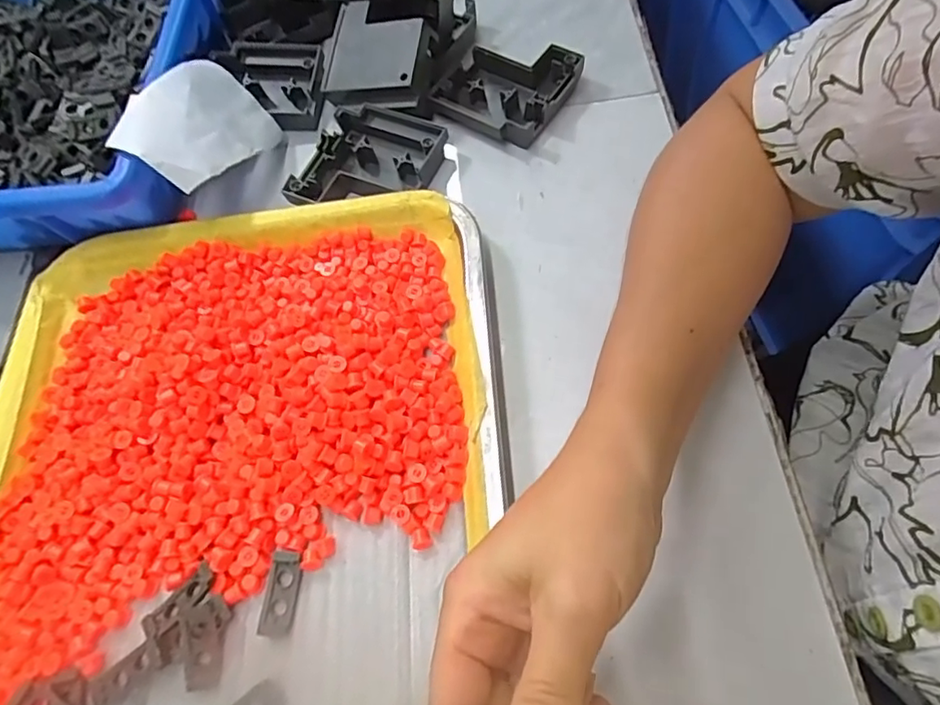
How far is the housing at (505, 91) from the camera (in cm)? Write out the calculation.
Opposite edges: (427, 96), (570, 96)
Actual size ≈ 9.6 cm
Size in the image = 570 − 427 = 143 px
Focal length ≈ 580 px
Distance = focal length × actual size ÷ size in the image = 580 × 9.6 ÷ 143 = 38.9 cm
